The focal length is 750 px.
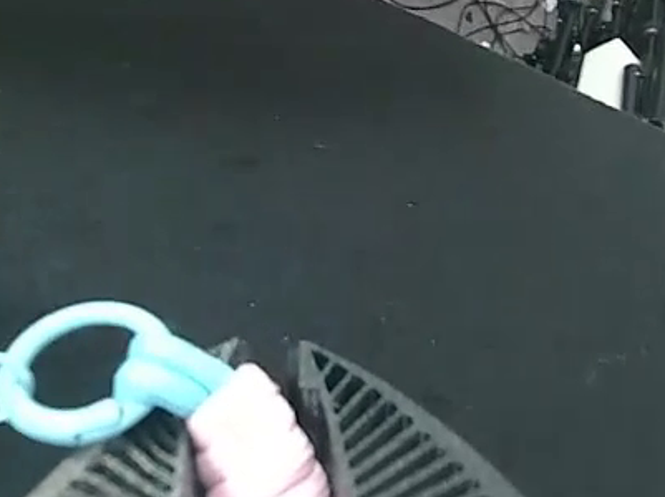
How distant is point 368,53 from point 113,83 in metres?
0.129

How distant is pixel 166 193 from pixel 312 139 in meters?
0.075

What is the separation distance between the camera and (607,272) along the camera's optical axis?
1.214 ft

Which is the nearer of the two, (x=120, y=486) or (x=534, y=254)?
(x=120, y=486)

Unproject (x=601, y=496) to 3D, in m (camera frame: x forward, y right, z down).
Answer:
(0.324, 0.114, 0.106)

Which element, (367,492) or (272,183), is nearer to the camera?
(367,492)

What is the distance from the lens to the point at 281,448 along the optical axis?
110 mm

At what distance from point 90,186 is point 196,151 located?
0.049 m

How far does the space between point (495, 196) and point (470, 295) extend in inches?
2.22

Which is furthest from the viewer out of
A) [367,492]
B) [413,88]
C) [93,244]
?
[413,88]

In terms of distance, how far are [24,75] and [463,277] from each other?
0.219 metres

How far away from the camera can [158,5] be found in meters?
0.367

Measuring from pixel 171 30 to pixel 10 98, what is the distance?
82 millimetres

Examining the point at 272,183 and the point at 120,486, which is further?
the point at 272,183

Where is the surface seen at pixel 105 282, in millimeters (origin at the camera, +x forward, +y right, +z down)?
(308, -93, 14)

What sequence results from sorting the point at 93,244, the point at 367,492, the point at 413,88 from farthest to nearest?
the point at 413,88 > the point at 93,244 > the point at 367,492

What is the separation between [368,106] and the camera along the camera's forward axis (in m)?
0.374

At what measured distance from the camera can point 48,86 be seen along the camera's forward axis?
1.102ft

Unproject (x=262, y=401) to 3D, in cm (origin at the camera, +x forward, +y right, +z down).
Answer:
(11.0, -1.0, 2.2)

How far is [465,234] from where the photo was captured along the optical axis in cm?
35.9

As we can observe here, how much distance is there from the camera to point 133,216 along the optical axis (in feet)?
1.057

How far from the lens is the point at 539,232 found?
369 mm

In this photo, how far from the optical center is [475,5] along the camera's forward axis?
1408 millimetres
